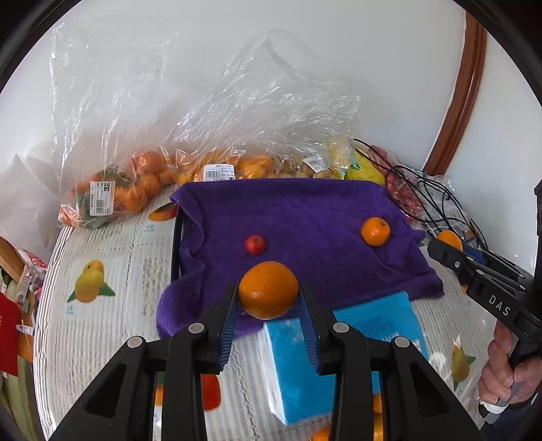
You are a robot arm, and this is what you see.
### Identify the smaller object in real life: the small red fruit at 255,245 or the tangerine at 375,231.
small red fruit

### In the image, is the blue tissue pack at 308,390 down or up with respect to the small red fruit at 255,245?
down

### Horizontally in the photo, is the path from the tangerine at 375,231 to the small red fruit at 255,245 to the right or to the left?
left

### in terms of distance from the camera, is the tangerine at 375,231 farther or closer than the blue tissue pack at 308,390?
farther

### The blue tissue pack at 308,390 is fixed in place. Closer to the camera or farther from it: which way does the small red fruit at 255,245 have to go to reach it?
closer

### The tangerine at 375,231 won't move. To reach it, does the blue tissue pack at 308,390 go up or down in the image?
up

